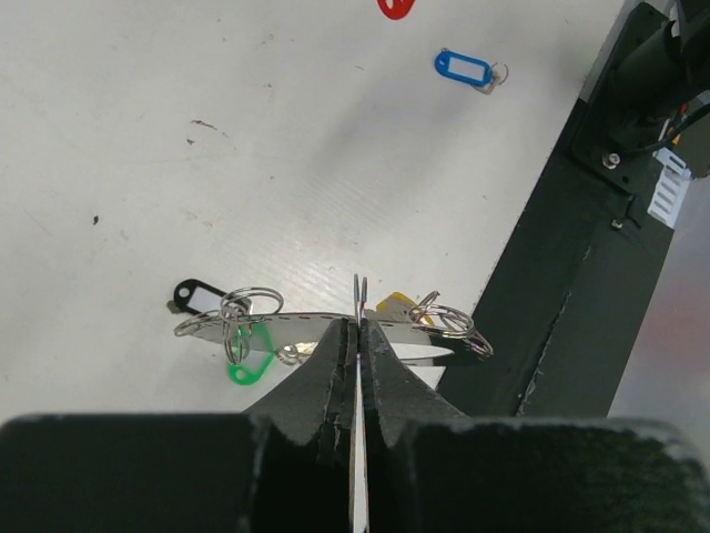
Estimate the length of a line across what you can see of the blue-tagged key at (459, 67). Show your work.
True size ≈ 4.8 cm
Endpoints: (436, 60), (491, 77)
Size in the image = √((491 - 436)² + (77 - 60)²) = 58 px
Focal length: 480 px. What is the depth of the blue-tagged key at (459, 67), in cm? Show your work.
Depth = focal length · true size / size in the image = 480 · 4.8 / 58 = 39.7 cm
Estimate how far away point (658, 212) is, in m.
0.41
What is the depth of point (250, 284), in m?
0.32
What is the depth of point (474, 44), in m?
0.41
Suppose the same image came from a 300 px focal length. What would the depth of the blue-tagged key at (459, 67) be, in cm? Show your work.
Depth = focal length · true size / size in the image = 300 · 4.8 / 58 = 24.8 cm
